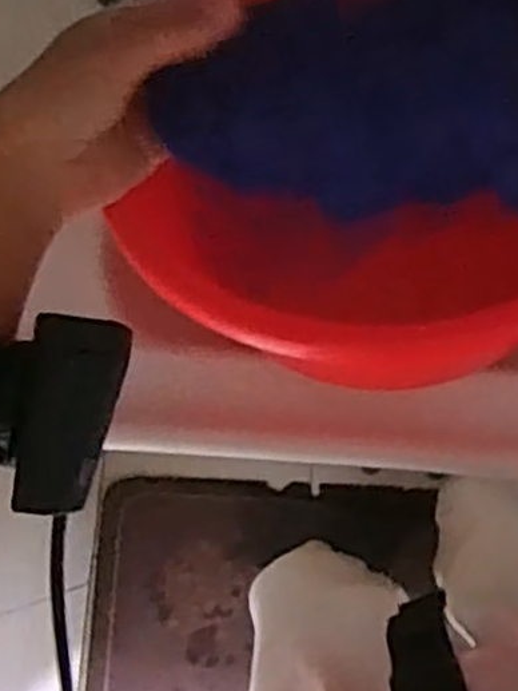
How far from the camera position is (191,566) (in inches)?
50.27

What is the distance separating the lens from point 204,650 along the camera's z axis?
1260 millimetres

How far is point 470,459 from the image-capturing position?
0.62 metres

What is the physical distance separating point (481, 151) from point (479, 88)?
31mm

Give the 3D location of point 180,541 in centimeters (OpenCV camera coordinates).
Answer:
(-10.7, 27.1, 128.3)

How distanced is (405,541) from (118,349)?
3.138 feet

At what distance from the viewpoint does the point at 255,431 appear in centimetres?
61.6

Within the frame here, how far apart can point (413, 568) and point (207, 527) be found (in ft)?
0.95

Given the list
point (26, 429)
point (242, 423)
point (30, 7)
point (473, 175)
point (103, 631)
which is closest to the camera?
point (26, 429)

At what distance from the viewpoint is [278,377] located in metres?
0.62

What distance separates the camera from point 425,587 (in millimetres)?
1192

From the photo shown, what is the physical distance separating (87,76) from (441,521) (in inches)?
38.96

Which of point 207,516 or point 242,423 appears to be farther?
point 207,516

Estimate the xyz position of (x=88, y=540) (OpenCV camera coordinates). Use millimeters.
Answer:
(-235, 269, 1291)

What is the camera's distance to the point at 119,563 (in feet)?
4.22

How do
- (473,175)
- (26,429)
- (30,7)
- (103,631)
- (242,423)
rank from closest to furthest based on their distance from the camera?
(26,429) < (473,175) < (242,423) < (30,7) < (103,631)

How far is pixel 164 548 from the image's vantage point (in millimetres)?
1282

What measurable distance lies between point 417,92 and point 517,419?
301 millimetres

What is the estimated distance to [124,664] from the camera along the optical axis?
1262 mm

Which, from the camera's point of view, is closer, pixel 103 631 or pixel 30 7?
pixel 30 7

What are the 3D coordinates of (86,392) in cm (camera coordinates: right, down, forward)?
(-6.3, 1.7, 33.5)

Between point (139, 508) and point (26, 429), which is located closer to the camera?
point (26, 429)

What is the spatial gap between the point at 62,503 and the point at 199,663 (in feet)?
3.31
